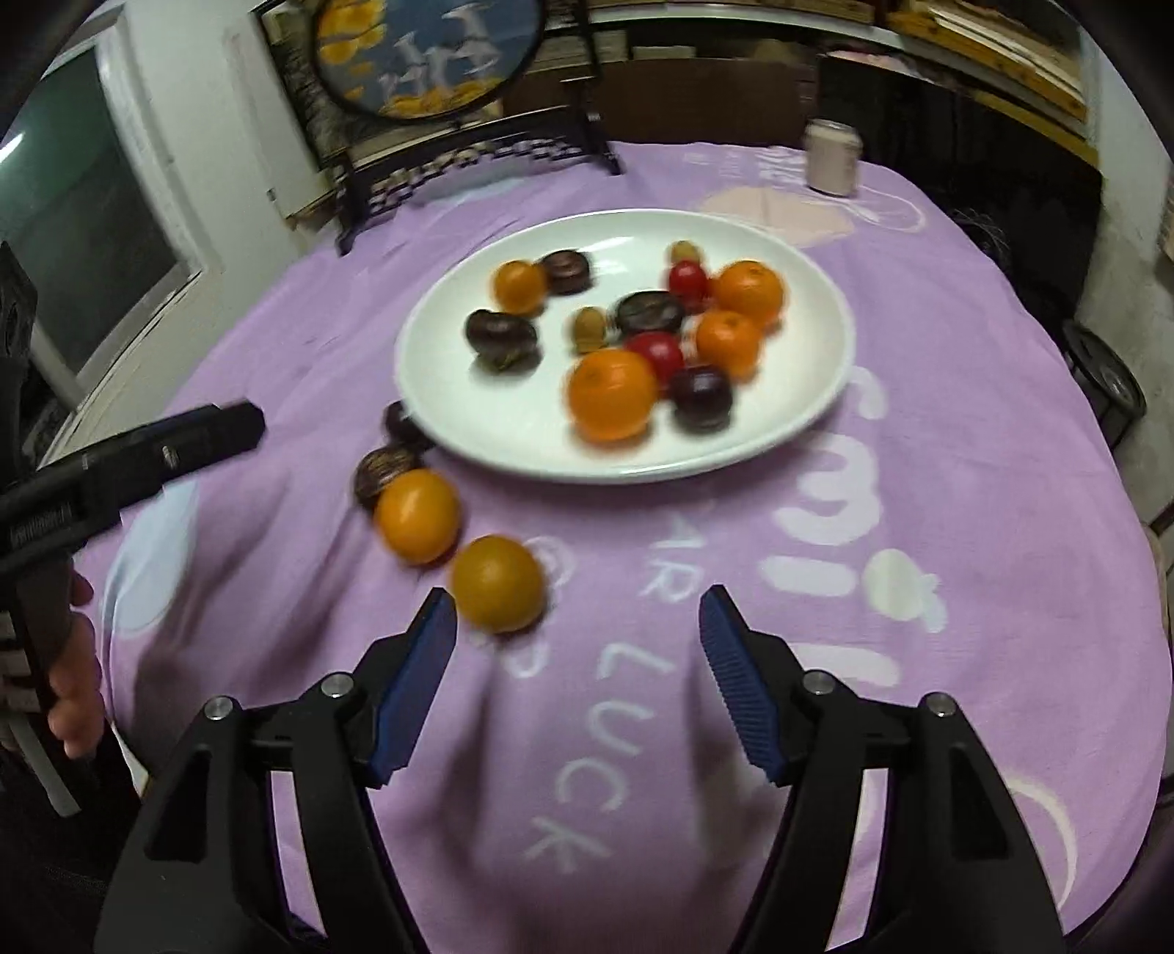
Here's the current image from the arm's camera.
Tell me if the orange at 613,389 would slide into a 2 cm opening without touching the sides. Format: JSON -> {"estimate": false}
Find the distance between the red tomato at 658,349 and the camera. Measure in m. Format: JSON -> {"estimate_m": 0.207}
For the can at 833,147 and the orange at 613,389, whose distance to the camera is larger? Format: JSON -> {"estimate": "can"}
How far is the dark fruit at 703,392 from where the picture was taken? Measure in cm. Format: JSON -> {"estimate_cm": 19.0}
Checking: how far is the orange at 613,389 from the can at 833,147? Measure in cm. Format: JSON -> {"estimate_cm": 45.9}
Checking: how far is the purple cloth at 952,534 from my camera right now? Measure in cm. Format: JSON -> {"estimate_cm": 15.3}
